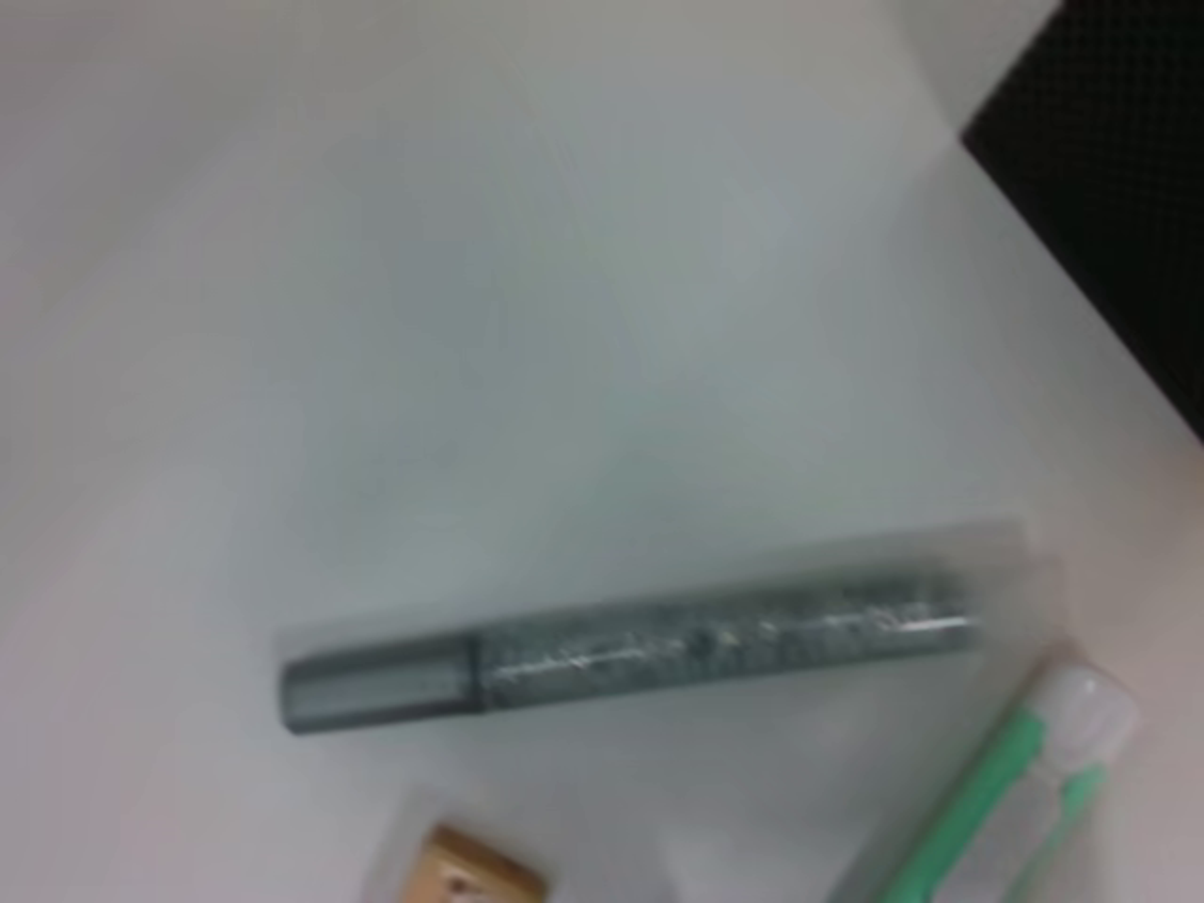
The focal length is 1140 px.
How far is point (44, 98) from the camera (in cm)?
20.8
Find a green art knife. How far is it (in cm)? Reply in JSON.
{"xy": [998, 791], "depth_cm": 18.3}
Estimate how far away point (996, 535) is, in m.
0.20
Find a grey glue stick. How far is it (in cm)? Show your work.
Location: (697, 640)
Endpoints: (281, 692), (975, 600)
Size in pixels = √((975 − 281)² + (692 − 600)²) = 700 px
Actual size ≈ 11.6 cm
Depth = focal length × actual size / size in pixels = 1140 × 11.6 / 700 = 18.9 cm
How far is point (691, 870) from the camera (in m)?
0.19
